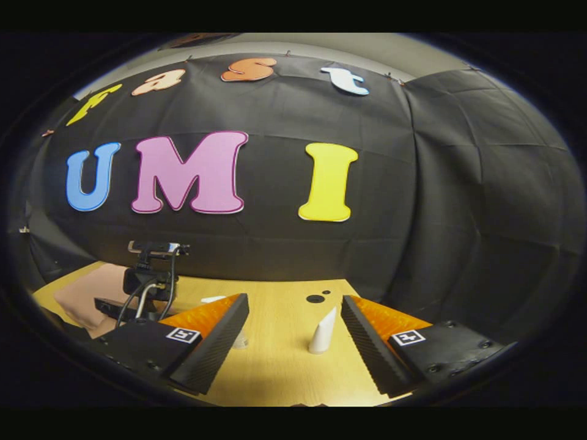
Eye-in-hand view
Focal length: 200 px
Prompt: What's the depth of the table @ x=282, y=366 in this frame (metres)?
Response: 0.253 metres, roughly.

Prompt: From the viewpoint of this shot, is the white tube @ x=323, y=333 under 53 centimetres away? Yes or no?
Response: yes

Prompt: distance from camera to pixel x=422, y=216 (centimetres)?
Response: About 61.5 centimetres from the camera.

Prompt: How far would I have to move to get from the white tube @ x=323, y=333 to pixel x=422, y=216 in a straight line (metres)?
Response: About 0.603 metres, straight-line.

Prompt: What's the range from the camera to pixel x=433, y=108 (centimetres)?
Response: The camera is 54.0 centimetres from pixel x=433, y=108.

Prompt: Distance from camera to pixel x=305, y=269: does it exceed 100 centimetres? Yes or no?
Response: no

